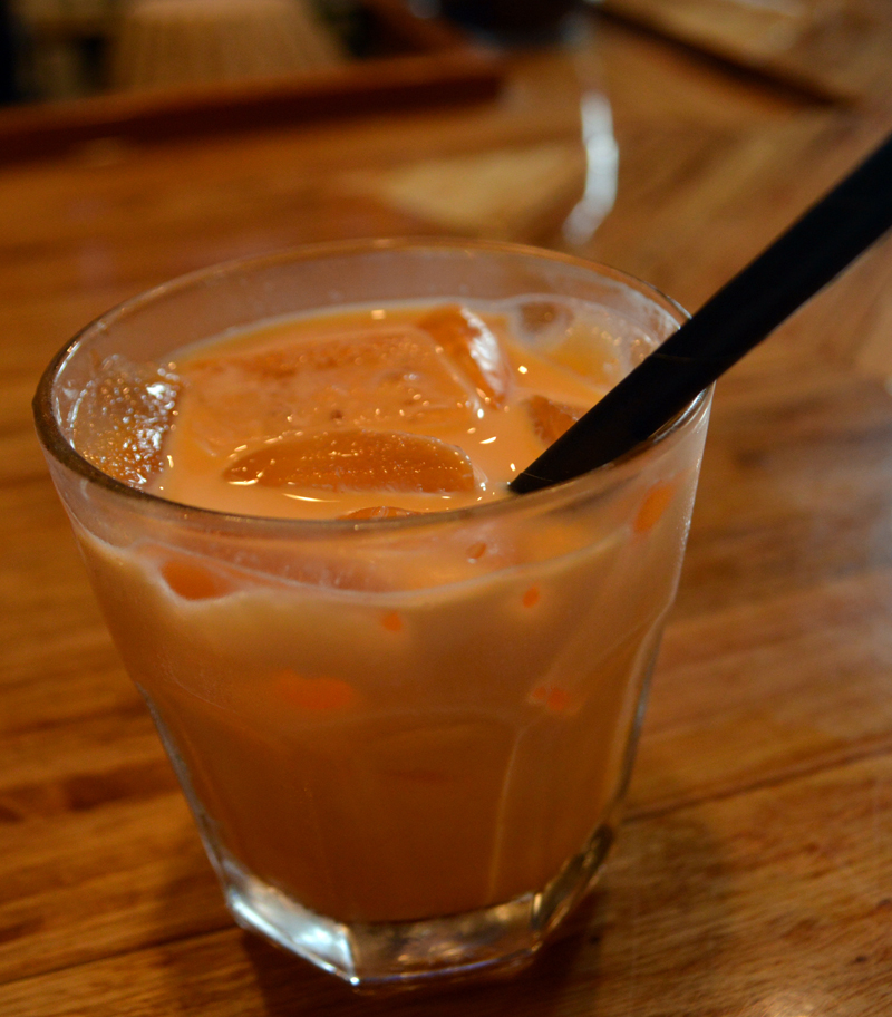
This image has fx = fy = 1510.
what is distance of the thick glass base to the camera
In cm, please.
22.6 cm.
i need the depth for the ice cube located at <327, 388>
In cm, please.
22.7 cm.
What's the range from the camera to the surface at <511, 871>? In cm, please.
22.6 cm.
